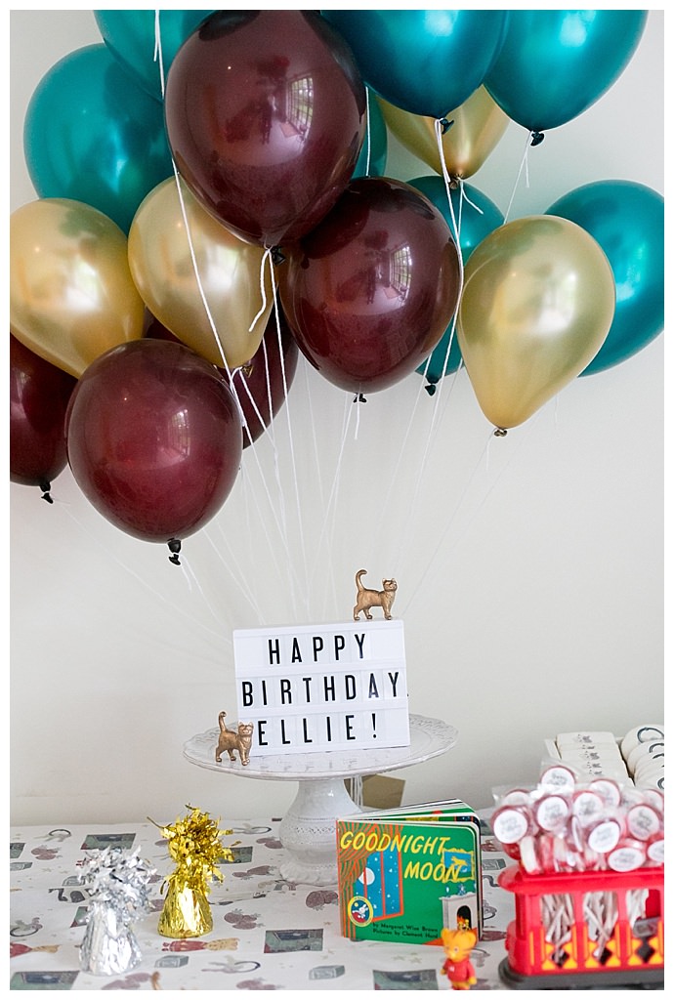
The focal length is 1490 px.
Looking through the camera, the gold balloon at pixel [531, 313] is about 1.78 m away.
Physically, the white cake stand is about 0.34 m in length.
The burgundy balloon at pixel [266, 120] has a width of 0.26 m.
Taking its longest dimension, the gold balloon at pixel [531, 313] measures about 0.26 m.
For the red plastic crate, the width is 0.17 m.
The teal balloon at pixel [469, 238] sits 1.98 m from the camera.
